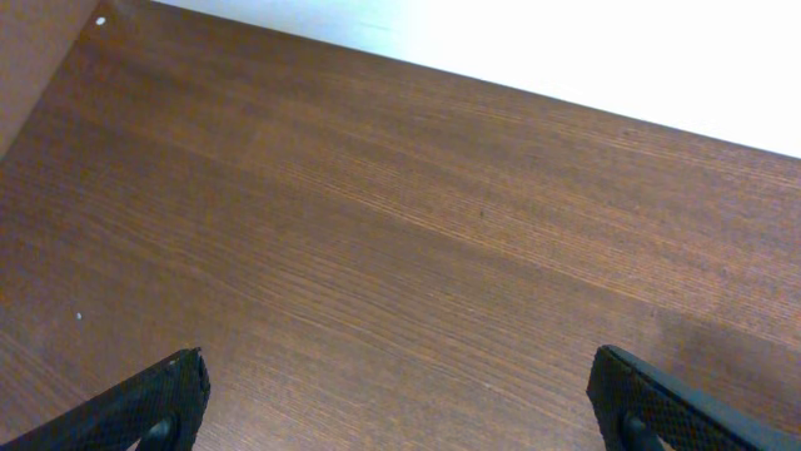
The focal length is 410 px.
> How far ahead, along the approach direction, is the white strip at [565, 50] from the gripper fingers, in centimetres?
26.7 centimetres.
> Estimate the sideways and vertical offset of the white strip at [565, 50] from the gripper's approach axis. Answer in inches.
Right by 4.9 inches, then up by 2.2 inches.
